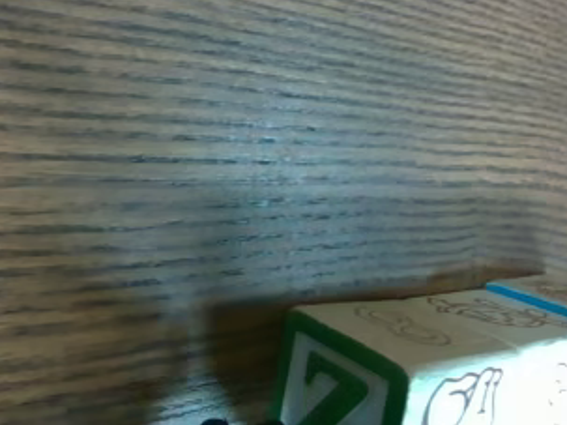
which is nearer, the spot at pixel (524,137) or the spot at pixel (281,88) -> The spot at pixel (281,88)
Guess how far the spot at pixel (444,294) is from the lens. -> 13.6 cm
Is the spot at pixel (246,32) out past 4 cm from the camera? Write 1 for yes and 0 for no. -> 1
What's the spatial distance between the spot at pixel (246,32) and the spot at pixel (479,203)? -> 7.4 cm
